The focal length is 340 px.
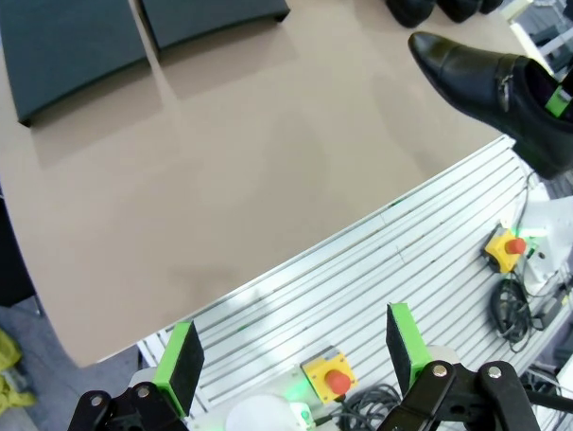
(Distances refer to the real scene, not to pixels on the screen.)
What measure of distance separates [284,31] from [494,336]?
81.9 centimetres

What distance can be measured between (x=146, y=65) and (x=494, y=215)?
821mm

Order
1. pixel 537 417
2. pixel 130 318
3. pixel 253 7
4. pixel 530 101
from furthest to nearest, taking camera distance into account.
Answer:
pixel 537 417
pixel 253 7
pixel 130 318
pixel 530 101

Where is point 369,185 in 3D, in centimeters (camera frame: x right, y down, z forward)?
(13.0, -4.8, 53.0)

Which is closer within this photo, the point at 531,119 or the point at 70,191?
the point at 531,119

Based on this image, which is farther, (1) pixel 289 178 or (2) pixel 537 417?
(2) pixel 537 417

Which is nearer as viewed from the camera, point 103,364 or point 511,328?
point 511,328

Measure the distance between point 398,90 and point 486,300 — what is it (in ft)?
1.735

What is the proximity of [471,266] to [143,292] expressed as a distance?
2.242 ft

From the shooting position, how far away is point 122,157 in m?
0.458

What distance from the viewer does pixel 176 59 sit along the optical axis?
494 millimetres

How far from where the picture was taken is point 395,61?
58.1 cm

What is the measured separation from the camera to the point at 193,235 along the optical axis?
0.465 meters

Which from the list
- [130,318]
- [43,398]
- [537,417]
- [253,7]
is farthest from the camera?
[43,398]

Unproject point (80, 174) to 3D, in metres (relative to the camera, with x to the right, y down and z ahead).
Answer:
(-0.302, -0.061, 0.441)

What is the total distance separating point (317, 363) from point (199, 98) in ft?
1.593

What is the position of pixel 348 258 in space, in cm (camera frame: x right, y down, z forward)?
(12.0, 8.2, 65.3)

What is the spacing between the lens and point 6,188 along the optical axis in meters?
0.409

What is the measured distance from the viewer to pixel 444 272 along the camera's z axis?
0.694 m

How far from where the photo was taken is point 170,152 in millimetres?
474

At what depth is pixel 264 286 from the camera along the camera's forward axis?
0.615 metres

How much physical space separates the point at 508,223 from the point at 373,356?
0.486 m

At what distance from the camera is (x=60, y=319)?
406mm
